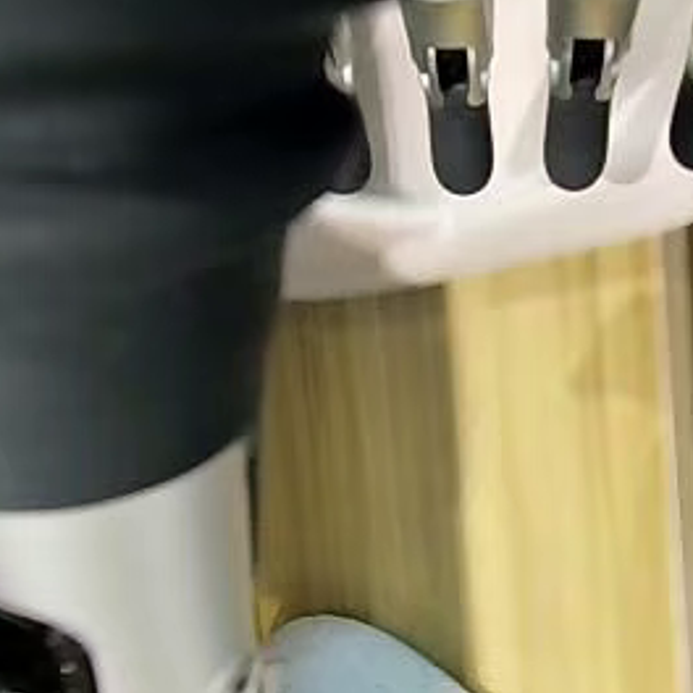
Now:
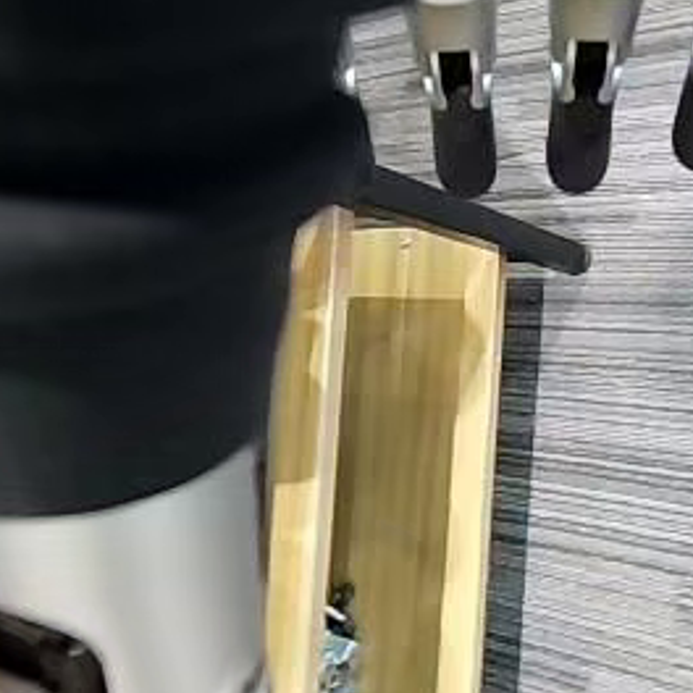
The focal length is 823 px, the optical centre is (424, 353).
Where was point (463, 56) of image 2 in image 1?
on the gripper
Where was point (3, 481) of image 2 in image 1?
on the gripper
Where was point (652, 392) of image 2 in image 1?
out of view
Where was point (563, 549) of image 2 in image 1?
out of view
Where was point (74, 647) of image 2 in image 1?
on the gripper
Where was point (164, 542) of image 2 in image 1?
on the gripper
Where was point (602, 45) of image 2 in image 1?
on the gripper
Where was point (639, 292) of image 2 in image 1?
out of view
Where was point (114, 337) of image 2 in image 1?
on the gripper
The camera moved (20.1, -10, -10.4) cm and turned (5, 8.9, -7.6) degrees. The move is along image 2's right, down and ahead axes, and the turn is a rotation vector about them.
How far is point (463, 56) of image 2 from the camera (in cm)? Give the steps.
Same point in image 1: it moves with the camera, so can't triangulate
Depth ~ 15.1 cm
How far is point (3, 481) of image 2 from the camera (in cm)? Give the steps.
Same point in image 1: it moves with the camera, so can't triangulate
Depth ~ 5.4 cm
